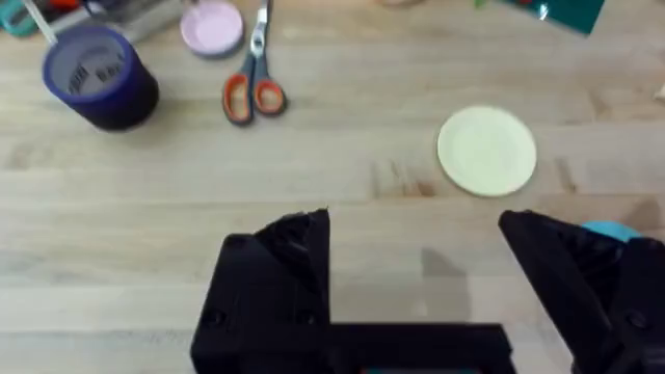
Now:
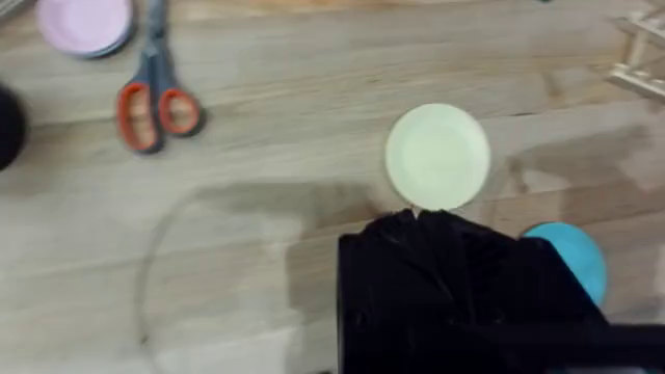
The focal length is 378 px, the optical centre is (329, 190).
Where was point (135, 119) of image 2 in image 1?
[235, 100]
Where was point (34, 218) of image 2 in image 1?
[149, 164]
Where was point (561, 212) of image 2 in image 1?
[613, 212]
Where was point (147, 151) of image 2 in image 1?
[240, 123]
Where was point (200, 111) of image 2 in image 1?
[284, 99]
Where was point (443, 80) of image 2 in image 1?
[492, 90]
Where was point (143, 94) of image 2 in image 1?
[244, 83]
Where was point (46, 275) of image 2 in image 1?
[147, 208]
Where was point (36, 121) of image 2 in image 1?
[165, 96]
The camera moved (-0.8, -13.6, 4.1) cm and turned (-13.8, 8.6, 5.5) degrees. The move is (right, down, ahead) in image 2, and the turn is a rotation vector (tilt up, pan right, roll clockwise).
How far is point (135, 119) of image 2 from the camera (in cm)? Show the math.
In image 1: (235, 100)
Lens distortion: small
Corrected for the turn = (235, 100) rotated by (13.8, -8.6, -5.5) degrees = (145, 2)
Shift in y = 2 - 119 = -117 px
Pixels from centre = 2 - 190 = -188 px
Depth = (focal length * move down - pixels from centre * move ahead) / shift = (378 * (-13.6) - (-188) * 4.1) / (-117) = (-5140.8 - (-770.8)) / (-117) = -4370 / (-117) = 37.4 cm
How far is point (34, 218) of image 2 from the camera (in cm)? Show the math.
In image 1: (149, 164)
Lens distortion: small
Corrected for the turn = (149, 164) rotated by (13.8, -8.6, -5.5) degrees = (56, 85)
Shift in y = 85 - 218 = -133 px
Pixels from centre = 85 - 190 = -105 px
Depth = (focal length * move down - pixels from centre * move ahead) / shift = (378 * (-13.6) - (-105) * 4.1) / (-133) = (-5140.8 - (-430.5)) / (-133) = -4710.3 / (-133) = 35.4 cm
